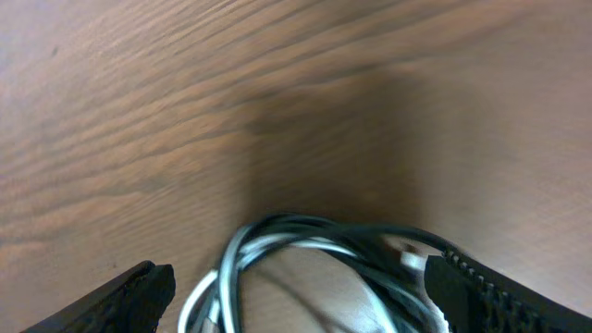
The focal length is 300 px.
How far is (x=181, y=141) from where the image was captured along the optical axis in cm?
18.8

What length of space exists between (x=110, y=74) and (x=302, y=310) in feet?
0.655

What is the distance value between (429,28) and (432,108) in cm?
4.3

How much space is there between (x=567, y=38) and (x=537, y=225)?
0.088 m

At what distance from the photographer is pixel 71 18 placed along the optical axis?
0.221 m

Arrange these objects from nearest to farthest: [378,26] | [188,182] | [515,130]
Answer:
[515,130]
[378,26]
[188,182]

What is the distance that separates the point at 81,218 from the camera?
20.4 cm

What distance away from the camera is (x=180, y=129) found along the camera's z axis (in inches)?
7.43

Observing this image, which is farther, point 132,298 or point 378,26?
point 378,26

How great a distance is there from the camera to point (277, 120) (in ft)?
0.566

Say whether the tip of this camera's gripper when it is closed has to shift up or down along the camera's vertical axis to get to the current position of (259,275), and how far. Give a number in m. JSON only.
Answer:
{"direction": "down", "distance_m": 0.027}

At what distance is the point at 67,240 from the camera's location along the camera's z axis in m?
0.205

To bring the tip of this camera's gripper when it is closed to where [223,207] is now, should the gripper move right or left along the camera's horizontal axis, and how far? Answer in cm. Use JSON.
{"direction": "left", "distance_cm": 4.4}

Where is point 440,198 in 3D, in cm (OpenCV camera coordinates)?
(7.0, 1.5, 14.7)

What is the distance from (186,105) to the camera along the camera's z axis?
7.45 inches

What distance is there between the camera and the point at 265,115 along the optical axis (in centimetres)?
17.5

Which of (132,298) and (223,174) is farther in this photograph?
(223,174)

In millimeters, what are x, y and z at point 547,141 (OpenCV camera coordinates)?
(115, -12, 138)

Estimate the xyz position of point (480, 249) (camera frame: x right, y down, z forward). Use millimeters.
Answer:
(86, 39, 141)

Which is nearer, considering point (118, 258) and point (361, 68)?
point (361, 68)

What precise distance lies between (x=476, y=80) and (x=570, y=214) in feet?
0.242

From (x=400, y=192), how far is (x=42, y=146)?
25.1cm

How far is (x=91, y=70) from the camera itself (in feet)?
0.695

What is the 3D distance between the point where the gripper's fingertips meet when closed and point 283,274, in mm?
74

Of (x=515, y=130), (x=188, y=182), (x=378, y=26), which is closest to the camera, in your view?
(x=515, y=130)

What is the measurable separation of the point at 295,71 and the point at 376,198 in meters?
0.084

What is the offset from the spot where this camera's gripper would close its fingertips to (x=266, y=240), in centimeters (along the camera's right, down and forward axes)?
(-1.7, 0.7, 7.1)
